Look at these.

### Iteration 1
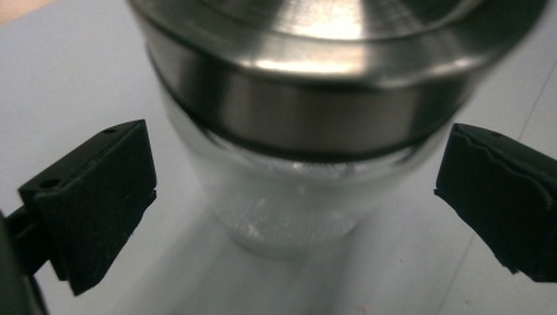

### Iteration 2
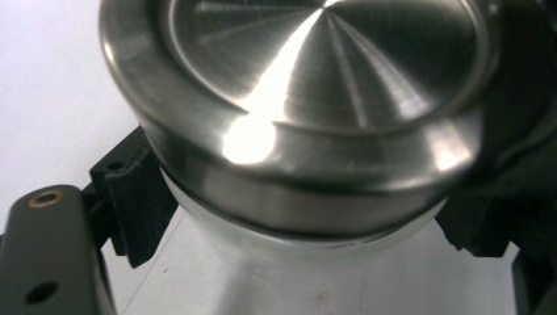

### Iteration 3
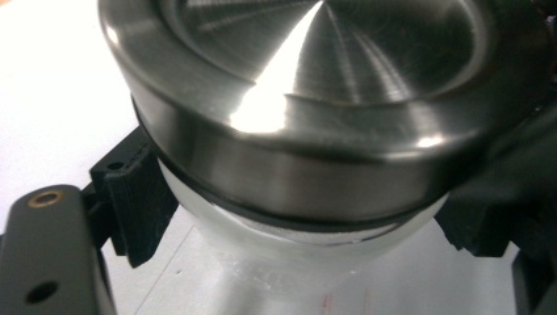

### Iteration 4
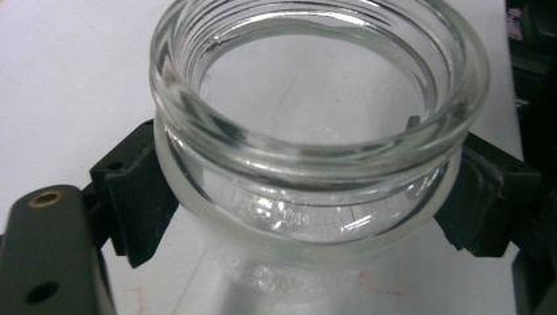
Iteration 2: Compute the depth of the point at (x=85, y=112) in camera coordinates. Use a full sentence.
From the lens, the point at (x=85, y=112) is about 8.3 inches away.

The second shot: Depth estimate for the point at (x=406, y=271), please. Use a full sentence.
The range from the camera to the point at (x=406, y=271) is 6.6 inches.

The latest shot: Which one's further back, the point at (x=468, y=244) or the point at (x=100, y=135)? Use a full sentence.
Comparing how far the point at (x=468, y=244) and the point at (x=100, y=135) are from the camera, the farther is the point at (x=100, y=135).

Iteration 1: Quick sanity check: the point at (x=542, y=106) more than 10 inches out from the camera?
no

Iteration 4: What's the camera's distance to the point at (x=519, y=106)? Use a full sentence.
Relative to the camera, the point at (x=519, y=106) sits at a depth of 10.4 inches.

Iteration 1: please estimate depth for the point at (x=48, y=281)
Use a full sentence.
The depth of the point at (x=48, y=281) is 4.5 inches.

